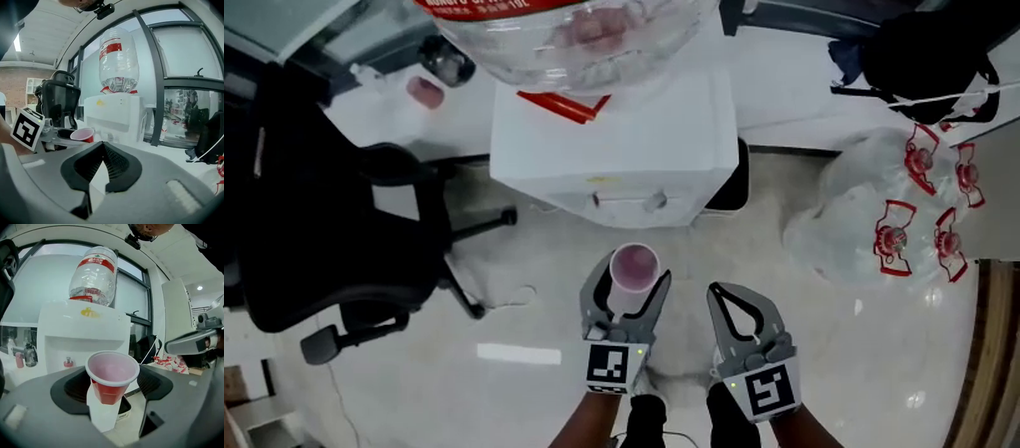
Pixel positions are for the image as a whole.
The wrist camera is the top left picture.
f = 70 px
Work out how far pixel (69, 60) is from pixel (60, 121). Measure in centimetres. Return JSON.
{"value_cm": 247.6}
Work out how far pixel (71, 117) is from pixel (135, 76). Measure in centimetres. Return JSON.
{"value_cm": 75.6}
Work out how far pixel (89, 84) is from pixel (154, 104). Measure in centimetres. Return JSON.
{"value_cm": 128.6}
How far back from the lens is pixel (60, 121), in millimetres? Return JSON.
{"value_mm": 581}
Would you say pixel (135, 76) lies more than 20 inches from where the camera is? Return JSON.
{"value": false}
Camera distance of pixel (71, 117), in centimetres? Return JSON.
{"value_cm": 69.7}
